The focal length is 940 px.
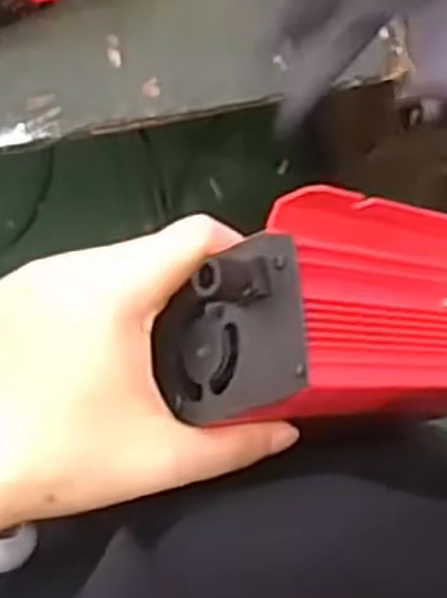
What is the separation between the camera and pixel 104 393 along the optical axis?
1.115 ft

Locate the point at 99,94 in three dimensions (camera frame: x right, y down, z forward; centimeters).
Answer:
(-8.2, -13.6, 61.9)

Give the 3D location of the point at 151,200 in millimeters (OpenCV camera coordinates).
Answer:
(-100, -140, 1319)

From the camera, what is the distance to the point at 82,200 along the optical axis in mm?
1339

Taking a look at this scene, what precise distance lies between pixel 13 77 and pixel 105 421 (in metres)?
0.348

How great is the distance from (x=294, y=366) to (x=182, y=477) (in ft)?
0.216

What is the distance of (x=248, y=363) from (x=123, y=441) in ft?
0.173

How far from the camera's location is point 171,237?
0.353 m

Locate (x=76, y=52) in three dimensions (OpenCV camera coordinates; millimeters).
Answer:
(-98, -164, 616)

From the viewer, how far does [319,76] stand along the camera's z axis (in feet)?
0.815

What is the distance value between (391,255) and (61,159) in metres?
1.022

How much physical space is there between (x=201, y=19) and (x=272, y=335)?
352 millimetres

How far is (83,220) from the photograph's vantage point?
1346 millimetres

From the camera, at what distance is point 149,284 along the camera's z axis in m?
0.345

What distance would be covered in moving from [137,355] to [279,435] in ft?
0.219

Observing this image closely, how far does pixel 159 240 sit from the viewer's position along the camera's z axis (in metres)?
0.353

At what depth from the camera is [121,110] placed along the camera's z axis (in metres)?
0.620

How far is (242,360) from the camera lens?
33.3 centimetres
